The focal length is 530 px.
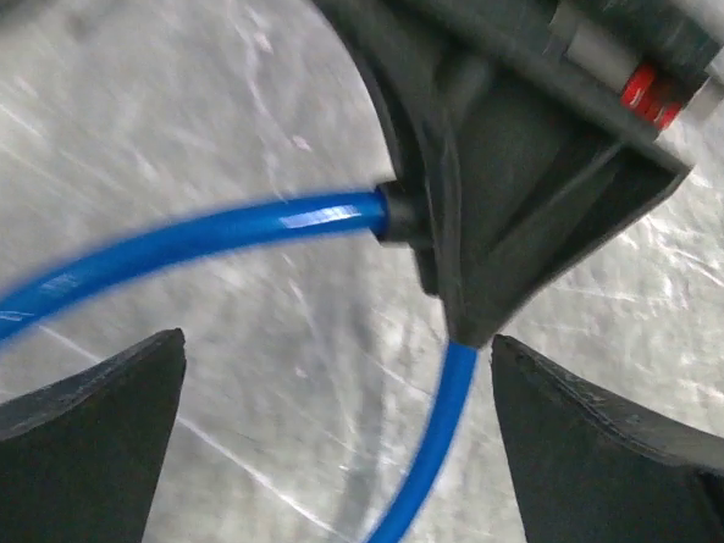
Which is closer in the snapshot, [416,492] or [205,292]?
[416,492]

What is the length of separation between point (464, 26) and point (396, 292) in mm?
188

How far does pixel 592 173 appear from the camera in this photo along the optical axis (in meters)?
0.13

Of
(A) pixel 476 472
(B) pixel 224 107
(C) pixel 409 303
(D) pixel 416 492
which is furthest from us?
(B) pixel 224 107

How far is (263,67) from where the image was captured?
1.033 ft

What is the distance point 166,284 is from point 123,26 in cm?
16.6

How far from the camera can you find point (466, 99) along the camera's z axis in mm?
111

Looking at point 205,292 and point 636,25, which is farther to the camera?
point 205,292

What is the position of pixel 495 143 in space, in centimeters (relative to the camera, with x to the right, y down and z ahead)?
(3.1, -3.0, 12.3)

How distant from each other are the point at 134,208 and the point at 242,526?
166 millimetres

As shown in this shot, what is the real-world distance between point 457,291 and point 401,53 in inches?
2.81

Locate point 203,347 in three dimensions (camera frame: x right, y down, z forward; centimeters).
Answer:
(-7.7, 3.7, 25.4)

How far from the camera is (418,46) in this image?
0.348 feet

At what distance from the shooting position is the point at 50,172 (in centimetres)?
27.4

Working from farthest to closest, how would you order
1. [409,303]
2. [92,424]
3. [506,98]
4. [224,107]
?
[224,107] > [409,303] > [506,98] > [92,424]

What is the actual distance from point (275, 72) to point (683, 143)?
26.1 cm

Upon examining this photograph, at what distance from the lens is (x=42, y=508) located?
0.08 m

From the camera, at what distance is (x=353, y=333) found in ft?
0.87

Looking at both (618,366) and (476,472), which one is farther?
(618,366)

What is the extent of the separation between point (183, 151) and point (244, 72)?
0.06 m

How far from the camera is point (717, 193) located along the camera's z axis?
0.33 metres

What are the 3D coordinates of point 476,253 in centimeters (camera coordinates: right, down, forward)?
(3.1, -0.5, 14.3)

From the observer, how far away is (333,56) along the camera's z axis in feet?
1.07
